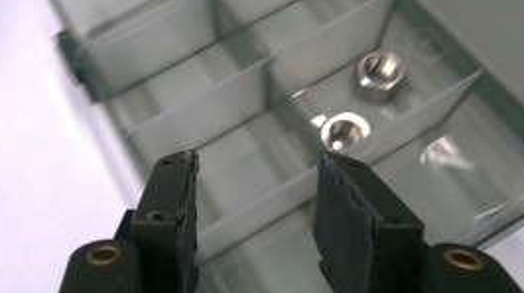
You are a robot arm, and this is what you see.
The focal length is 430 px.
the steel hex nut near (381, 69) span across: 2 cm.
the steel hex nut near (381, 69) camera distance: 20 cm.
